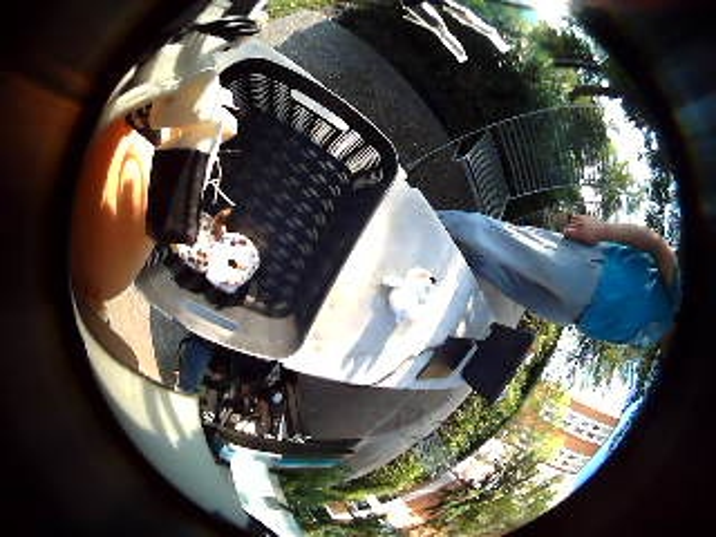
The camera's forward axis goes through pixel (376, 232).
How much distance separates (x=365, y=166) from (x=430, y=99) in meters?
1.233

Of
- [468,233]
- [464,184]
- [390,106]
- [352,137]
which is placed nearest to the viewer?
[352,137]

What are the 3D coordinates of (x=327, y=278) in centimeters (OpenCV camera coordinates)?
(-6.4, 4.5, 22.9)

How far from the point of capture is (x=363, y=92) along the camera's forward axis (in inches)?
30.21

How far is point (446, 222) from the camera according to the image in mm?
777

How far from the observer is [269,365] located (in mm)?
464

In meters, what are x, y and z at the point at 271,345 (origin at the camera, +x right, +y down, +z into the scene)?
(-0.157, 0.153, 0.211)

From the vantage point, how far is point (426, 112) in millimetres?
984

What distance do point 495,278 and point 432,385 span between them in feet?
2.289

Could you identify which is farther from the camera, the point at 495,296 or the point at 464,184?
the point at 495,296

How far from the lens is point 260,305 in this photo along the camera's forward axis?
287mm

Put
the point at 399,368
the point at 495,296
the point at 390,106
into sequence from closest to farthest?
the point at 399,368 < the point at 390,106 < the point at 495,296

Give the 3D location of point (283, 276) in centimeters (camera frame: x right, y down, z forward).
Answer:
(-17.9, 5.9, 30.7)

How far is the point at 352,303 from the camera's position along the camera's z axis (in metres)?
0.398

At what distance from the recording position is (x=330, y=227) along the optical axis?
1.033 feet

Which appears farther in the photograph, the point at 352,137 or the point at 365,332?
the point at 365,332

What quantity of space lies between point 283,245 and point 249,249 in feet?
0.241

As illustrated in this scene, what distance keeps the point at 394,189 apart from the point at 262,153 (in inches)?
11.81

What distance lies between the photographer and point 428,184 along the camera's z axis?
111.3 cm

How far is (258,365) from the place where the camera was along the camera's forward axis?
431mm

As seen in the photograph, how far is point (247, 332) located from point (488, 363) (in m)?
1.199

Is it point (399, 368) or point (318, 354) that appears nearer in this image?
point (318, 354)

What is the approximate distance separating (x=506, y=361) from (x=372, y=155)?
1193 millimetres
